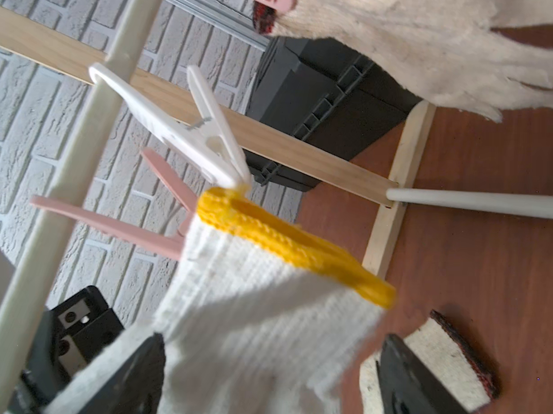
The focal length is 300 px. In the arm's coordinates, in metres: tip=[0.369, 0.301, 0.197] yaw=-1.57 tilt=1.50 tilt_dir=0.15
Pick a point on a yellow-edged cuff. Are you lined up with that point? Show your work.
Yellow-edged cuff: at (267, 290)
Going straight down, the gripper lands at: (274, 353)
Error right in the image ≈ 0.018 m (as if seen from straight overhead; perspective puts the point's pixel left of the landing spot)
Error up in the image ≈ 0.007 m
Image right, in the arm's axes = (cos(yaw), sin(yaw)) = (cos(-1.57), sin(-1.57)) = (0.001, -1.000)
Image up, in the arm's axes = (-sin(yaw), cos(yaw)) = (1.000, 0.001)
Move = error right × image right + error up × image up = 0.018 × (0.001, -1.000) + 0.007 × (1.000, 0.001) = (0.007, -0.018) m
Goal = tip + move = (0.369, 0.301) + (0.007, -0.018) = (0.376, 0.283) m
Distance to move = √(0.007² + (-0.018)²) = 0.019 m
Lined up (within 0.02 m)? 0.019 < 0.02, so yes
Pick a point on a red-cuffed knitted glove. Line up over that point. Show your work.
Red-cuffed knitted glove: at (416, 11)
Going straight down, the gripper lands at: (274, 353)
Error right in the image ≈ 0.095 m
Error up in the image ≈ 0.099 m
Image right, in the arm's axes = (cos(yaw), sin(yaw)) = (cos(-1.57), sin(-1.57)) = (0.001, -1.000)
Image up, in the arm's axes = (-sin(yaw), cos(yaw)) = (1.000, 0.001)
Move = error right × image right + error up × image up = 0.095 × (0.001, -1.000) + 0.099 × (1.000, 0.001) = (0.099, -0.095) m
Goal = tip + move = (0.369, 0.301) + (0.099, -0.095) = (0.468, 0.206) m
Distance to move = √(0.099² + (-0.095)²) = 0.137 m
Lined up already (within 0.02 m)? 0.137 ≥ 0.02, so no
